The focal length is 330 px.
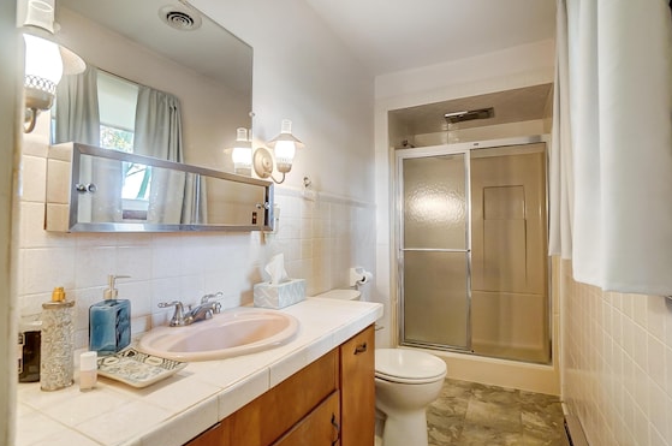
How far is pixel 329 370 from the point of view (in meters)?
1.08

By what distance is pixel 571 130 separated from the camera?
1.22m

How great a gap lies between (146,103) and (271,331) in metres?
0.86

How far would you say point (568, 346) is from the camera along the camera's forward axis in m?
2.18

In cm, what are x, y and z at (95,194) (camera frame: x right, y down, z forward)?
(-65, -8, 89)

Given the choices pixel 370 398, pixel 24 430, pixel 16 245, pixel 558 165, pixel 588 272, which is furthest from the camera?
pixel 558 165

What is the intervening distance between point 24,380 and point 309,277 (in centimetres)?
130

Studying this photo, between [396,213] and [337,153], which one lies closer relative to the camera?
[337,153]

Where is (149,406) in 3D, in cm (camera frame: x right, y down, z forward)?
(-34, 34, 60)

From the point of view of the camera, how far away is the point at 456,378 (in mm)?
2636

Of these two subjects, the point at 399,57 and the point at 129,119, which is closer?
the point at 129,119

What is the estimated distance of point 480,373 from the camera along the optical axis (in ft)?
8.41

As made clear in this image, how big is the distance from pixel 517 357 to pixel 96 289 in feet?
9.66

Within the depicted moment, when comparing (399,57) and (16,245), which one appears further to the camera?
(399,57)

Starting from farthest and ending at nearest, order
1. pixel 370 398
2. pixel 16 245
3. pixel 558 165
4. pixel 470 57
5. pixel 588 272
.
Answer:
pixel 470 57, pixel 558 165, pixel 370 398, pixel 588 272, pixel 16 245

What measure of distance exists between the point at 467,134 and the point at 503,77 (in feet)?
2.78

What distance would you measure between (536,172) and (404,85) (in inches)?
52.0

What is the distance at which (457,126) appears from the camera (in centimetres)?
330

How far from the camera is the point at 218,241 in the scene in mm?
1316

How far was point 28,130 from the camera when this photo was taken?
77cm

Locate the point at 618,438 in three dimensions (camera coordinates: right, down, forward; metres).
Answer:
(0.98, 0.75, 1.15)

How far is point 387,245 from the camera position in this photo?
285cm

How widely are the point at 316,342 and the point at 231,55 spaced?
120cm
